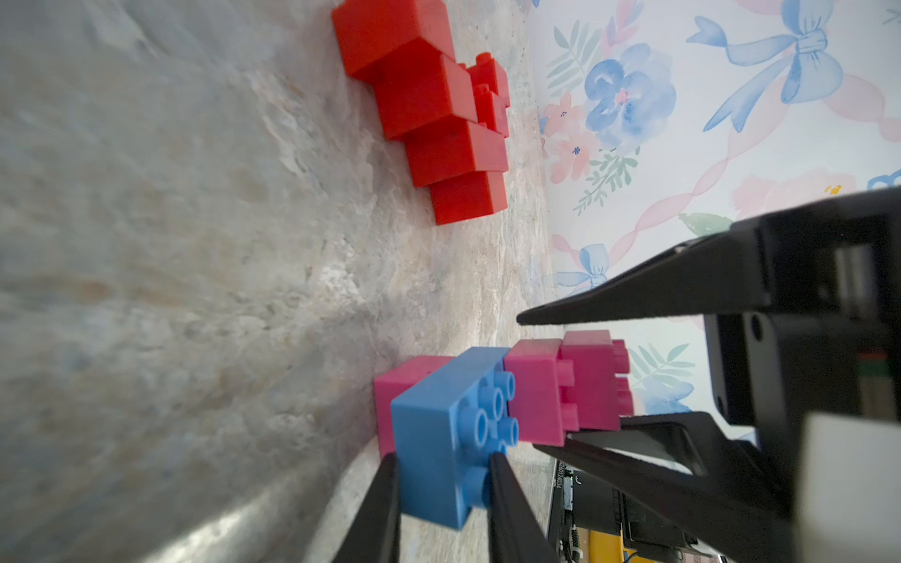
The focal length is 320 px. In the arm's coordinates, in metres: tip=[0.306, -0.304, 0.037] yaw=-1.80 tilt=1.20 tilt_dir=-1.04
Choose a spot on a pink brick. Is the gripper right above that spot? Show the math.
Pink brick: pixel (405, 376)
Going straight down, the gripper lands at: (444, 464)
Error right in the picture ≈ 0.006 m (measured in the arm's xy plane; from this camera angle, the point appears left of the landing spot)
Error up in the picture ≈ 0.024 m
Picture right, in the arm's axes = (cos(yaw), sin(yaw)) = (cos(-1.80), sin(-1.80)) = (-0.227, -0.974)
Picture up, in the arm's axes = (-sin(yaw), cos(yaw)) = (0.974, -0.227)
Move = error right × picture right + error up × picture up = 0.006 × (-0.227, -0.974) + 0.024 × (0.974, -0.227) = (0.022, -0.011) m
New position = tip + move = (0.306, -0.304) + (0.022, -0.011) = (0.328, -0.315) m
Length of the move = √(0.022² + (-0.011)²) = 0.025 m
Lined up (within 0.02 m)? 0.025 ≥ 0.02, so no
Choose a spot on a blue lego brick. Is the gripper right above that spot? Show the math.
Blue lego brick: pixel (455, 425)
Going straight down, the gripper lands at: (444, 464)
Error right in the picture ≈ -0.013 m (measured in the arm's xy plane; from this camera angle, the point appears right of the landing spot)
Error up in the picture ≈ 0.013 m
Picture right, in the arm's axes = (cos(yaw), sin(yaw)) = (cos(-1.80), sin(-1.80)) = (-0.227, -0.974)
Picture up, in the arm's axes = (-sin(yaw), cos(yaw)) = (0.974, -0.227)
Move = error right × picture right + error up × picture up = -0.013 × (-0.227, -0.974) + 0.013 × (0.974, -0.227) = (0.016, 0.010) m
New position = tip + move = (0.306, -0.304) + (0.016, 0.010) = (0.322, -0.294) m
Length of the move = √(0.016² + 0.010²) = 0.019 m
Lined up (within 0.02 m)? 0.019 < 0.02, so yes
